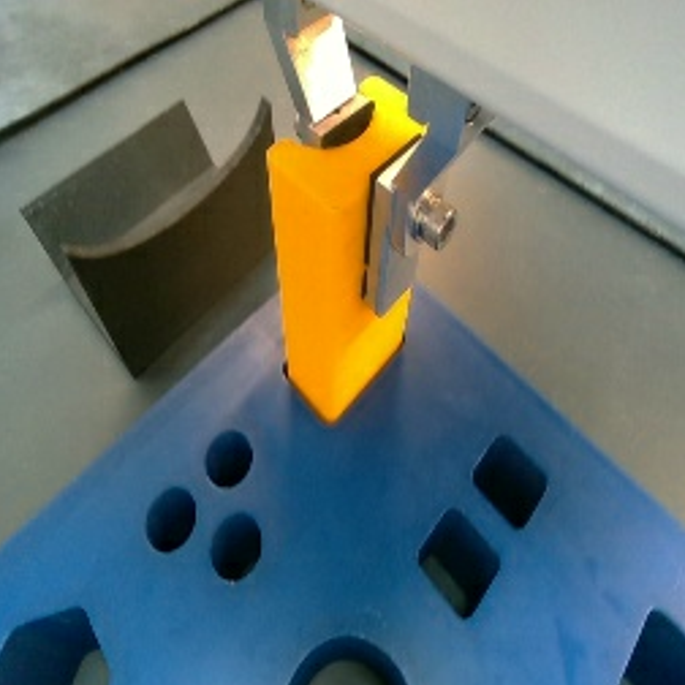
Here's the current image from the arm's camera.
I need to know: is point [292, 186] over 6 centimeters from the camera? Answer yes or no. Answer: Yes.
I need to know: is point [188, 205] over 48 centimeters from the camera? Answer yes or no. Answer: No.
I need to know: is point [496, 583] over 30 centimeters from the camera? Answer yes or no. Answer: No.
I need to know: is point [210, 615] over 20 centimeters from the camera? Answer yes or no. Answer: No.
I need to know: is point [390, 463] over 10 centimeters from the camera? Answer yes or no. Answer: Yes.
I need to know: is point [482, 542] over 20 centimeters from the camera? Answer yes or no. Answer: No.
